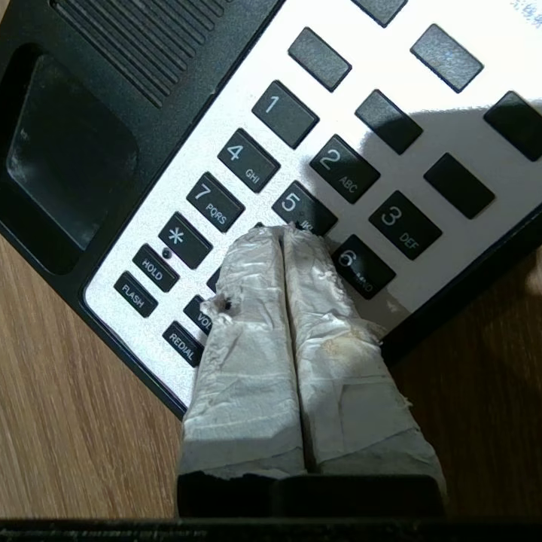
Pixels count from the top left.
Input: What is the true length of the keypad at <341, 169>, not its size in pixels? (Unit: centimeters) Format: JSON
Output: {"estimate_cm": 1.5}
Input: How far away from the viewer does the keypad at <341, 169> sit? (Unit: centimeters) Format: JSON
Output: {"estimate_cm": 12.2}
